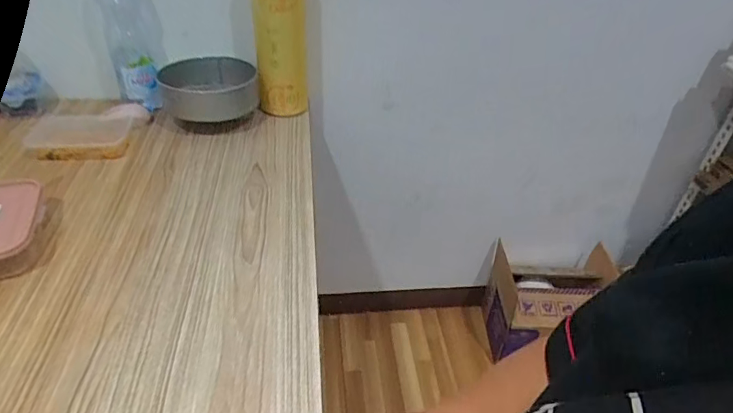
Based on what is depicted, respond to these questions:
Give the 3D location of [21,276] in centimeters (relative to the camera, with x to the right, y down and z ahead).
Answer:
(-47.6, 9.7, 67.2)

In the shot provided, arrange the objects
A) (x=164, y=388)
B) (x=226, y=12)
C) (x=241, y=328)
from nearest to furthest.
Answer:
(x=164, y=388) → (x=241, y=328) → (x=226, y=12)

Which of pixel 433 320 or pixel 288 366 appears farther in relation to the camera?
pixel 433 320

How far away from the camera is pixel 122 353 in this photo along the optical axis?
58.2 cm

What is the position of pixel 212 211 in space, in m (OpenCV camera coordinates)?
(-0.252, 0.008, 0.795)

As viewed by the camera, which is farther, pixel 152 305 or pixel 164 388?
pixel 152 305

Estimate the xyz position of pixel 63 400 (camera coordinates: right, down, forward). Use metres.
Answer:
(-0.330, 0.212, 0.531)

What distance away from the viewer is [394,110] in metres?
1.17

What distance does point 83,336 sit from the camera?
1.962 feet

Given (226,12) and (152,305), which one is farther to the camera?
(226,12)

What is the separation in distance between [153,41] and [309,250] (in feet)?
2.04

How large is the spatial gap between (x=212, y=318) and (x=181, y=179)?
33.9 centimetres

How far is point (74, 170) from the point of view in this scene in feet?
2.87

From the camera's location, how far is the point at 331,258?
1.54 metres

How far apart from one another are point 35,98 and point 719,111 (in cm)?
183.1

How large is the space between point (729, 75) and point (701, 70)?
0.12 m

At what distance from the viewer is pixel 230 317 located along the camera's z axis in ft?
2.07

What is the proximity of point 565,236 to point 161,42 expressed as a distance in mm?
1379

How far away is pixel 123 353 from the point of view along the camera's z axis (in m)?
0.58

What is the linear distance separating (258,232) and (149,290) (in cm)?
17.7

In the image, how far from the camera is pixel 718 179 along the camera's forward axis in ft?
4.78

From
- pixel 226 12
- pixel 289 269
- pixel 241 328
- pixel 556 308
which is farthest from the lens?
pixel 556 308

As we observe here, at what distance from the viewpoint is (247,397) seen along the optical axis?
1.794 feet
